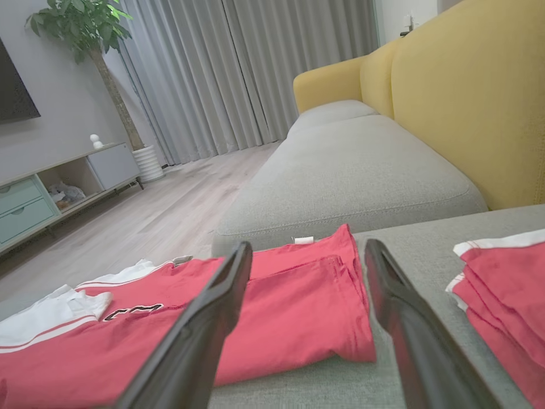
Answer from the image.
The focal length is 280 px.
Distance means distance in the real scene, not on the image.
How far is it from the point at [224, 102] over to the point at [14, 134]? Tell me briefly.
~2.05m
From the camera's point of view, is the point at [14, 134] more than 5m away?
no
If I'm looking through this camera, how far away is the point at [181, 79]? Tell me briefly.
That's 3.65m.
What's the depth to the point at [218, 286]? Tell me briefly.
That's 0.09m.
Tell me if the point at [359, 52] is beyond 2m from the camera.
yes
Camera-to-point at [224, 102] range? Tell me briefly.
Its depth is about 3.65m.
